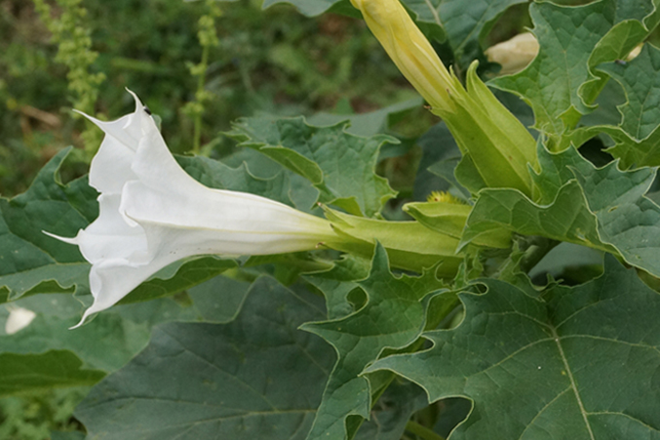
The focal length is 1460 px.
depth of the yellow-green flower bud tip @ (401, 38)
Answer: ~31 centimetres
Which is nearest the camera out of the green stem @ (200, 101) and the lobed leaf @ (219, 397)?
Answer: the lobed leaf
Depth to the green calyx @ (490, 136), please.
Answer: ~32 centimetres
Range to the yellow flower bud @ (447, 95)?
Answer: ~31 centimetres
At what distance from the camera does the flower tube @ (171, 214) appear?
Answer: ~30 centimetres
